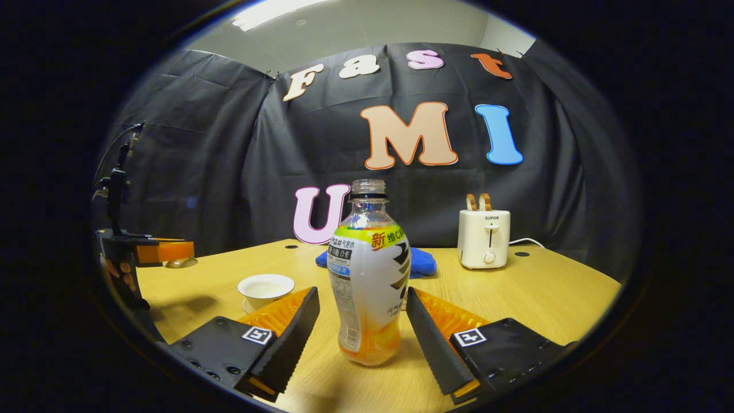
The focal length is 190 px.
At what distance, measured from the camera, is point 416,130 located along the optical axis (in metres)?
0.587

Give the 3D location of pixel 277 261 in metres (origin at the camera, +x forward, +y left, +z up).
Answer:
(0.487, 0.276, -0.171)

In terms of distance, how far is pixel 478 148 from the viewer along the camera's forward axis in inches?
19.80

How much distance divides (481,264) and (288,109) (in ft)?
3.839

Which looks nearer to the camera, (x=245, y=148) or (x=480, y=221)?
(x=480, y=221)

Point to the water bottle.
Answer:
(370, 281)

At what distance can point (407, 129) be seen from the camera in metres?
0.600

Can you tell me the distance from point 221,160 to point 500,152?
4.265 feet

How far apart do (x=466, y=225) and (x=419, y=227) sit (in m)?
0.253

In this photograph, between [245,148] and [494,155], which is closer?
[494,155]

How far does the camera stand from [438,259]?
0.467m

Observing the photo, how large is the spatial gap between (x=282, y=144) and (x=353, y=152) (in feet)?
1.421

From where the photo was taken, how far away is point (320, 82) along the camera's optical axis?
746 millimetres

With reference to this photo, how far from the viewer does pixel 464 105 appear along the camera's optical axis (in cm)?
50.4

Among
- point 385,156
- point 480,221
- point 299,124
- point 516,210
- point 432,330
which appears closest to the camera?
point 432,330

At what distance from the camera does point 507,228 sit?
1.016 ft

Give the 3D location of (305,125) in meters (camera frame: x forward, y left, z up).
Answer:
(0.792, 0.318, 0.489)

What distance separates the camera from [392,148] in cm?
63.3
